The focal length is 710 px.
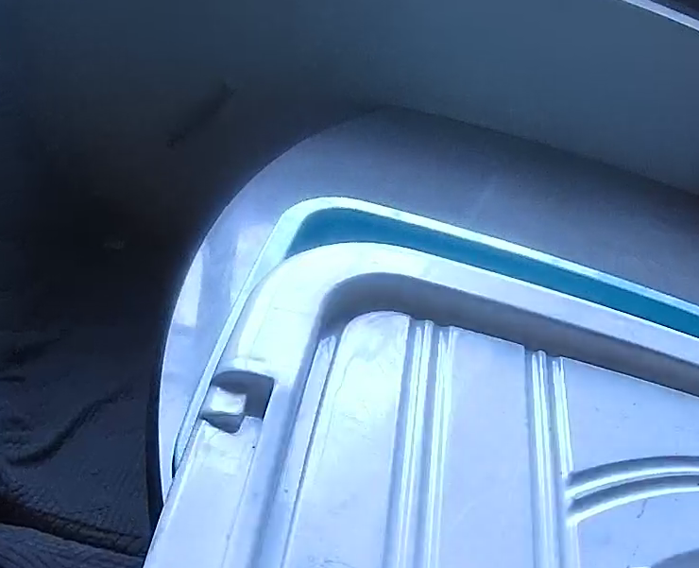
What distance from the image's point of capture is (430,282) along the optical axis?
0.646 ft

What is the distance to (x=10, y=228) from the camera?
85.4 centimetres

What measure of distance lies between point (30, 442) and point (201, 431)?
0.728 metres

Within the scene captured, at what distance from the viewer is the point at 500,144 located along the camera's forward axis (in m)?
0.929

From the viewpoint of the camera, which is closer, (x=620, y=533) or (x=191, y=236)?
(x=620, y=533)

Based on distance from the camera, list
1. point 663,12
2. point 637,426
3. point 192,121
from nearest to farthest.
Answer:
1. point 637,426
2. point 663,12
3. point 192,121

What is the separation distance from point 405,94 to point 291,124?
162 mm

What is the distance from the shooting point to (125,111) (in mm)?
981

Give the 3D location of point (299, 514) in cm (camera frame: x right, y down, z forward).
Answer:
(-1.0, 4.6, 13.9)

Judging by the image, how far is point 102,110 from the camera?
983 millimetres

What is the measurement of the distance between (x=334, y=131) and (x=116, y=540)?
0.537m

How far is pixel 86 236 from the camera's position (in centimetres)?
103.9

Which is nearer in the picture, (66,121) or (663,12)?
(663,12)

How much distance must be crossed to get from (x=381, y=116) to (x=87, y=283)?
1.579ft

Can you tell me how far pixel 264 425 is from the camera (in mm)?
151

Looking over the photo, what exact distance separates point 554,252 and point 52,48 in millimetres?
734

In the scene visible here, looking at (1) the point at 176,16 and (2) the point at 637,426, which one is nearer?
(2) the point at 637,426

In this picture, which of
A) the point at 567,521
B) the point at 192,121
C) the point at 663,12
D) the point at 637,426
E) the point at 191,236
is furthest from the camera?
the point at 191,236

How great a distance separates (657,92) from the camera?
0.879 meters

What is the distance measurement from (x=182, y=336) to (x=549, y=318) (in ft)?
1.319

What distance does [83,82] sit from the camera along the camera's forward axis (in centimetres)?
95.6

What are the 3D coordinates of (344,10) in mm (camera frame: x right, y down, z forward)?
(-10, -354, 875)

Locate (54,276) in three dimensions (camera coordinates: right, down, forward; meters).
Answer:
(-0.418, -0.023, 0.957)
